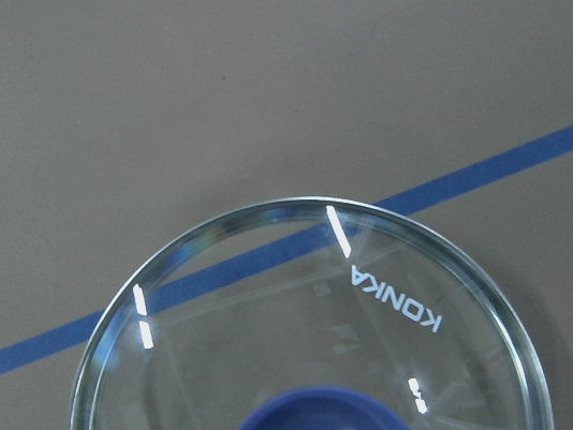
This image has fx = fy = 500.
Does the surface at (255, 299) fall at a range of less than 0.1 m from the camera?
No.
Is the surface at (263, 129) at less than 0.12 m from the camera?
No.
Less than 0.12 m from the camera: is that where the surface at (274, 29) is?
No.
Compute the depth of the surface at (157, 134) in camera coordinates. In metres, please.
0.224 m.
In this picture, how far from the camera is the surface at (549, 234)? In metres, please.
0.209 m.
